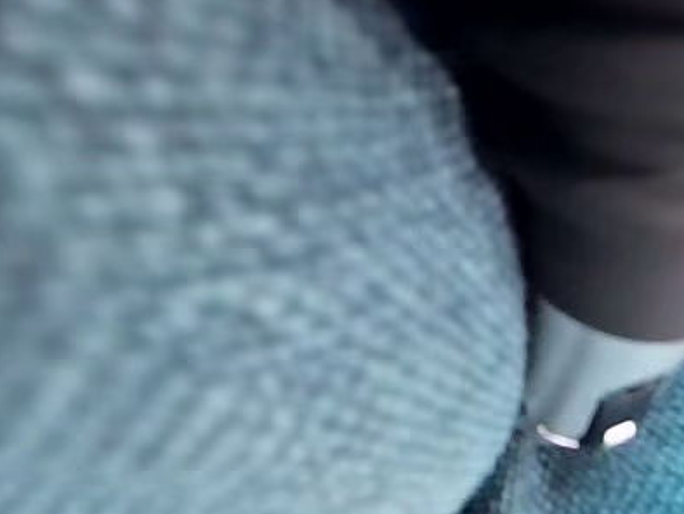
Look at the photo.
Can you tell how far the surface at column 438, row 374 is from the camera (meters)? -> Depth: 0.067 m.
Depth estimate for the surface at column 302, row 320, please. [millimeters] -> The depth is 51 mm.
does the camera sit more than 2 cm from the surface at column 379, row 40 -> Yes
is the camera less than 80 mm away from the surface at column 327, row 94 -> Yes
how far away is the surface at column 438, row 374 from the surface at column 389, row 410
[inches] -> About 0.4 in.
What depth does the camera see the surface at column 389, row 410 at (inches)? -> 2.4 in or so.
